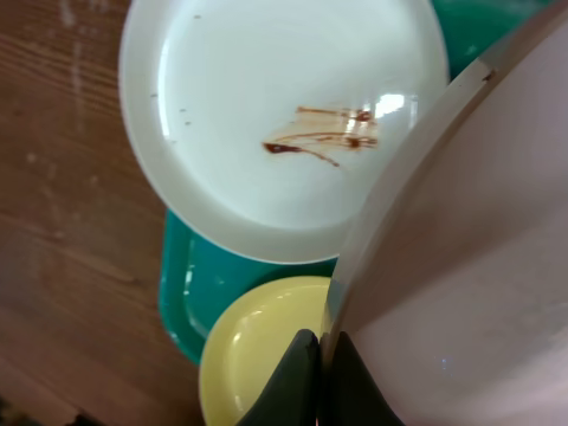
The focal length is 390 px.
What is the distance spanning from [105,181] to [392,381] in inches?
11.43

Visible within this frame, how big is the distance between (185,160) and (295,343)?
0.195 metres

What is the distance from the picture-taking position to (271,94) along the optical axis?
236 mm

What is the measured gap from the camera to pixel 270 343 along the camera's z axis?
26.8 cm

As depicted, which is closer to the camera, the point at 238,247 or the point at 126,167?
the point at 238,247

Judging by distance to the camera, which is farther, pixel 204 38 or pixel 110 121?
pixel 110 121

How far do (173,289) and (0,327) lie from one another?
0.283m

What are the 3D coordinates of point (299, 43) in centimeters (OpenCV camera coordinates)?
(0.9, -9.7, 22.0)

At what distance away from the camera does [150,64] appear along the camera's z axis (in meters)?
0.237

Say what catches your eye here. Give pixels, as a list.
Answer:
- tilted plate (534, 237)

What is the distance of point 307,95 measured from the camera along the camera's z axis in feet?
0.741

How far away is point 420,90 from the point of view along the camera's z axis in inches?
7.73

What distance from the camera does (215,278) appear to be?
0.296 metres

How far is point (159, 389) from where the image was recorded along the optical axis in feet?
1.194

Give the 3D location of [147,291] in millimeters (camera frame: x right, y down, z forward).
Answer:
(-115, 67, 337)

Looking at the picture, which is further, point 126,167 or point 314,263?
point 126,167

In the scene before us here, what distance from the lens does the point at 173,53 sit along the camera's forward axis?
0.238 metres

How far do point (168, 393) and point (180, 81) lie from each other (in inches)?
10.81
